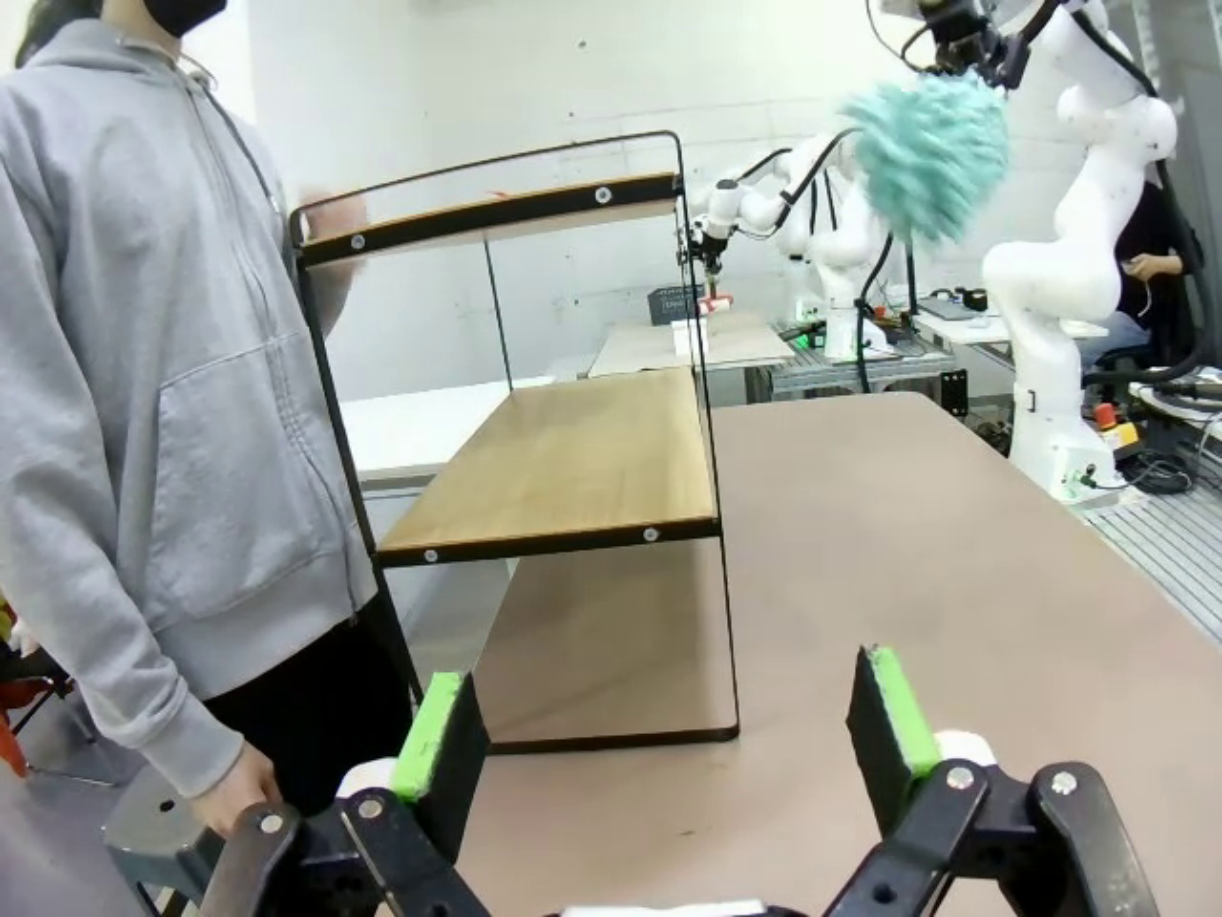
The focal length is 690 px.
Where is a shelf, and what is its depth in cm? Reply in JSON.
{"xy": [575, 461], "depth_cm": 48.3}
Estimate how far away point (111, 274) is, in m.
0.390
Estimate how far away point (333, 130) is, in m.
2.231
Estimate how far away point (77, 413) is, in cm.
36.3
